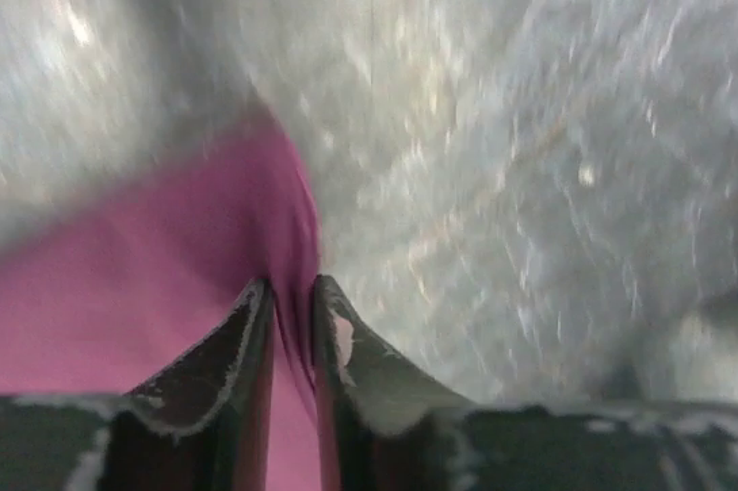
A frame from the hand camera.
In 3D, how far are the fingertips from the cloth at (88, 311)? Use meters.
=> 0.051 m.
